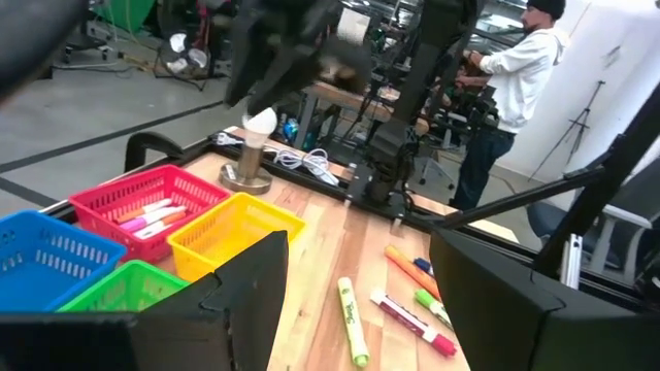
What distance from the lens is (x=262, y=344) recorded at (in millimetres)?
79

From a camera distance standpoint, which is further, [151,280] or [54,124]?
[54,124]

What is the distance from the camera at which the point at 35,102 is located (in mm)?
2544

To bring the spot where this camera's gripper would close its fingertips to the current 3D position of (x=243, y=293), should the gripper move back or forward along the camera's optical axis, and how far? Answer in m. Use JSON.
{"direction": "back", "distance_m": 0.043}

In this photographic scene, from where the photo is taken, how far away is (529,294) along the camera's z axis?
2.54 inches

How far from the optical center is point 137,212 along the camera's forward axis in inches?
17.37

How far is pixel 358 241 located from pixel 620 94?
176.39 inches

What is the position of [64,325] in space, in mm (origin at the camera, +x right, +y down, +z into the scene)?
(-28, 14, 35)

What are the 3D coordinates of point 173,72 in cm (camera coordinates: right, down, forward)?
(-197.1, -144.4, 412.7)

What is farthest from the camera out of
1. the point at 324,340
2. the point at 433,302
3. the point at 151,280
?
the point at 433,302

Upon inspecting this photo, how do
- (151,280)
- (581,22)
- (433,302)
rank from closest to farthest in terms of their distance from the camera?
(151,280) < (433,302) < (581,22)

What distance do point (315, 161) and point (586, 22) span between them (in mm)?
4347

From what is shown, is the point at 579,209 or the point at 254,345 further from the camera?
the point at 579,209

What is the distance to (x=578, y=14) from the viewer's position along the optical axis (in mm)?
3595

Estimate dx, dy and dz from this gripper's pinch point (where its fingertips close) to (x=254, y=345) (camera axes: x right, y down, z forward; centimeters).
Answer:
(-2.7, 1.6, -3.6)

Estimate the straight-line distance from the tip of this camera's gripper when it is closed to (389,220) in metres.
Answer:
0.580

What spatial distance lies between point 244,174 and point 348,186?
225 millimetres

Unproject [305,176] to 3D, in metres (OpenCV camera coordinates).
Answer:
(-0.055, -0.025, 0.702)

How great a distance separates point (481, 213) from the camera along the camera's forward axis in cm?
64.3

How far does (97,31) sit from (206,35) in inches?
51.66

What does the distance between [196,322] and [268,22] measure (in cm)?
32.6

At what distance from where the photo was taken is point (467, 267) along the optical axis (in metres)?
0.083

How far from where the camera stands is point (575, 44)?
3661 millimetres

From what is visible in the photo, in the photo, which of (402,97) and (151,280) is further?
(402,97)

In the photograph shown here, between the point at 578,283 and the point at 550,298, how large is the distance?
679mm

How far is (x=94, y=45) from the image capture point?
3.647 meters

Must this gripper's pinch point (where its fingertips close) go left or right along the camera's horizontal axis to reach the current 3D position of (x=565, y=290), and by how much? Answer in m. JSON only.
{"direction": "right", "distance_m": 0.037}
